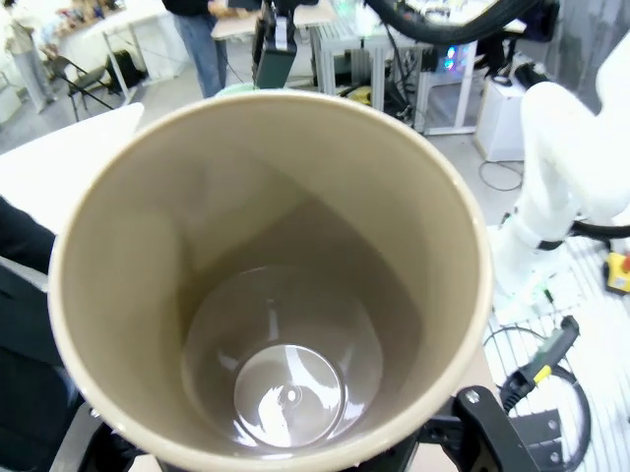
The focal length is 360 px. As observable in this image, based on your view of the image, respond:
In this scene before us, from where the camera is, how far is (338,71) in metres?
2.46

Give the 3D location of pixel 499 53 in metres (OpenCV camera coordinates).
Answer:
(1.348, -1.339, 2.006)

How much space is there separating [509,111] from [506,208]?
54.9cm

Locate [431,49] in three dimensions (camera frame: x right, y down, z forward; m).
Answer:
(0.660, -1.036, 1.630)

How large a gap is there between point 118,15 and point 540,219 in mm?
3429

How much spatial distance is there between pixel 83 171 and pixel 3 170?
520mm

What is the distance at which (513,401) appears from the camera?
0.50 m

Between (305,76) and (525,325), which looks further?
(305,76)

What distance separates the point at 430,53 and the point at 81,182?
5.697ft

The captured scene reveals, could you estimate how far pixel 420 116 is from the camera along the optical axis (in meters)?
2.00

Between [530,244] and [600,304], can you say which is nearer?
[530,244]

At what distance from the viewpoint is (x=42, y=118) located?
311.7 cm

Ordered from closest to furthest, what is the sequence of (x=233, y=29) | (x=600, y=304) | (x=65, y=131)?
(x=600, y=304) < (x=65, y=131) < (x=233, y=29)

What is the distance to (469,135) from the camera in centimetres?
218.2

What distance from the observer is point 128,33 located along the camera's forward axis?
276.8cm

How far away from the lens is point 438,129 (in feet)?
7.21

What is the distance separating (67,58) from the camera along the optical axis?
253.9 cm

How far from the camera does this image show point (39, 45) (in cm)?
262.1

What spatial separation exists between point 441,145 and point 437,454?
82.57 inches

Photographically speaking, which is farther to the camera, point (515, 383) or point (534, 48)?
point (534, 48)

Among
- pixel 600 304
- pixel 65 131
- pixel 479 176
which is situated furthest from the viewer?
pixel 479 176

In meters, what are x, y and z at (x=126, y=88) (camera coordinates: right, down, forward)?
(-1.810, -1.547, 3.016)

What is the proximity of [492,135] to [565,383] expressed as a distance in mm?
1712
